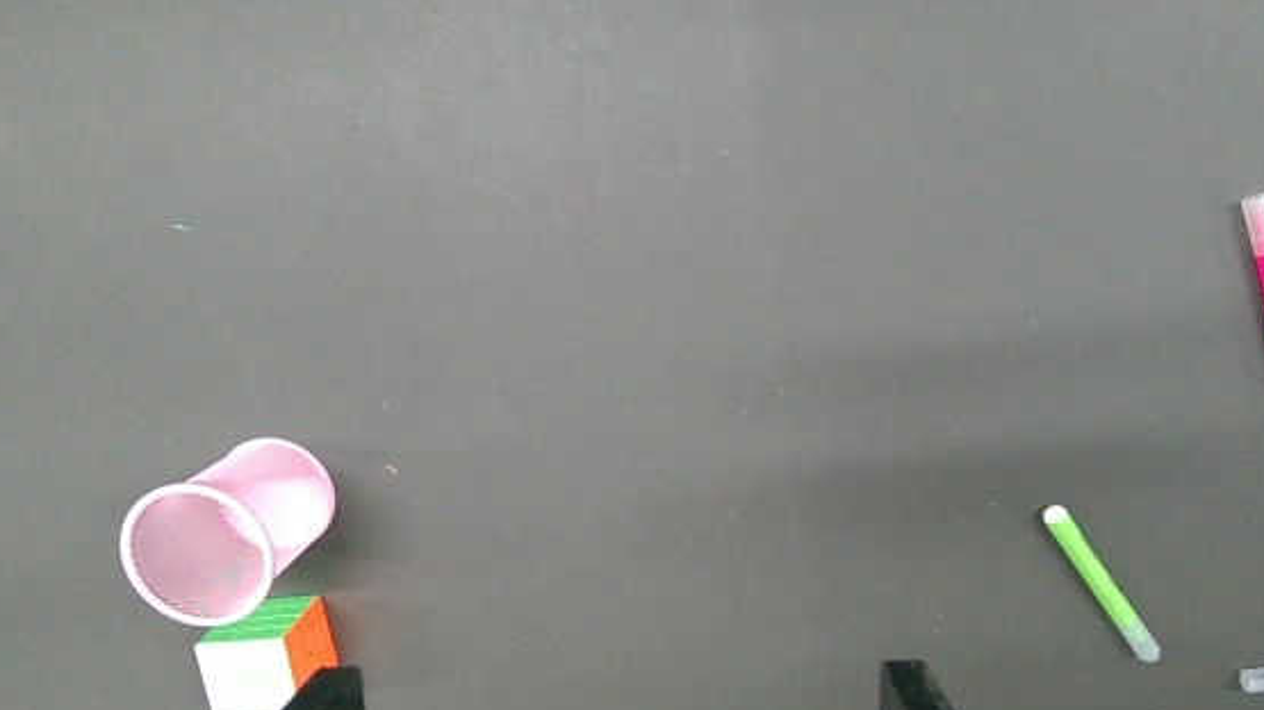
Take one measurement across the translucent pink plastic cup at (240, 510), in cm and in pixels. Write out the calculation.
Physical span ~ 12.6 cm
Endpoints: (149, 601), (302, 449)
Span in the image = sqrt((302 - 149)**2 + (601 - 449)**2) = 216 px
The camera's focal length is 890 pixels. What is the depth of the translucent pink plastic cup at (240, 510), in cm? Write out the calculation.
Distance = focal length * physical span / span in the image = 890 * 12.6 / 216 = 51.9 cm
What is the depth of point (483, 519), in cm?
60.0
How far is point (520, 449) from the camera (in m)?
0.585
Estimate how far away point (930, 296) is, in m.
0.546
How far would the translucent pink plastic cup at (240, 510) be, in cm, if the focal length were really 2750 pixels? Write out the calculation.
Distance = focal length * physical span / span in the image = 2750 * 12.6 / 216 = 160.4 cm
